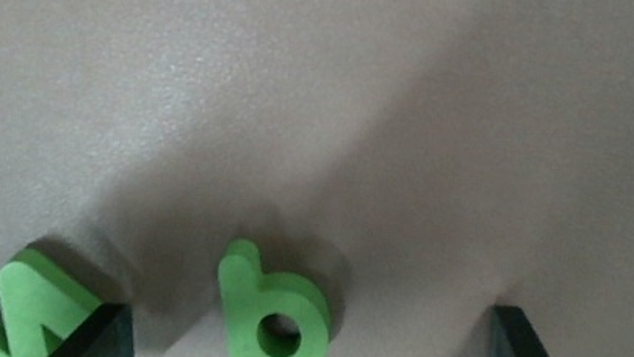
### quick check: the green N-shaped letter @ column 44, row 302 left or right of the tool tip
left

